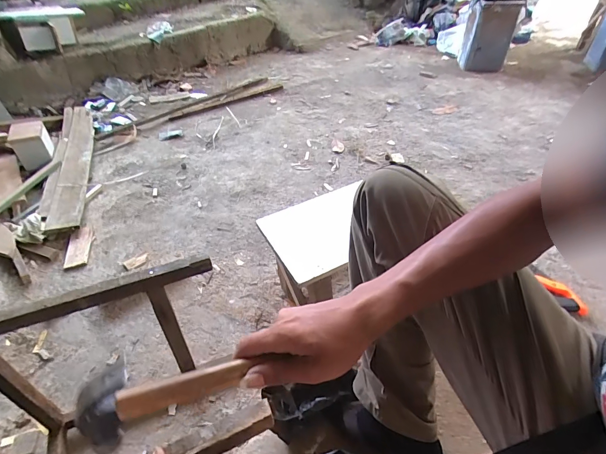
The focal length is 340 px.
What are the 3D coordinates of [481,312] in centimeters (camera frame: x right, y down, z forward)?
(20.3, 9.7, 38.7)

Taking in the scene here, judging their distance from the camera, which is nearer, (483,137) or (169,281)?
(169,281)

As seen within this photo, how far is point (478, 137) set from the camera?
1.53 meters

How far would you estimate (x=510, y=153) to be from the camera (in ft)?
4.69

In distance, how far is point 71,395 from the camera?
2.437 feet

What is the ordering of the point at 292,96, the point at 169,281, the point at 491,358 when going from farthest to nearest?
the point at 292,96 > the point at 169,281 > the point at 491,358

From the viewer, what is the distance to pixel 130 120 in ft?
5.49

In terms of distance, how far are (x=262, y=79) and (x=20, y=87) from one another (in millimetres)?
1219

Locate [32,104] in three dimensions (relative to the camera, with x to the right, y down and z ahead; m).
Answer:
(-1.377, -0.626, 1.735)

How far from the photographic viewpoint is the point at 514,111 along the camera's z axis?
1.76 meters

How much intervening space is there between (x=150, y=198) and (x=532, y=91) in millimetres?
2118

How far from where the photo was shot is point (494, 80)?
2.08 metres

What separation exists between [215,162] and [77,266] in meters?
0.65

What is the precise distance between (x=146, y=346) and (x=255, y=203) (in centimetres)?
58.1

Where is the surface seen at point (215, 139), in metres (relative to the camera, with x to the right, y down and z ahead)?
(-0.401, -0.401, 1.562)

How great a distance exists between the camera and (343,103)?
1840 millimetres

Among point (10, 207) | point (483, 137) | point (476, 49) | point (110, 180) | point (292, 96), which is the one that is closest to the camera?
point (10, 207)

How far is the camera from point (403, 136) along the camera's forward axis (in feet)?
5.08

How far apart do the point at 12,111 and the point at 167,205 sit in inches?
45.14

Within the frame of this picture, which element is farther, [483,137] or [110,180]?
[483,137]

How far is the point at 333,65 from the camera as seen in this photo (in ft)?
7.20

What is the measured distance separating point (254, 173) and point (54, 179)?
0.74m

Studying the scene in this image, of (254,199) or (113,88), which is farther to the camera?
(113,88)
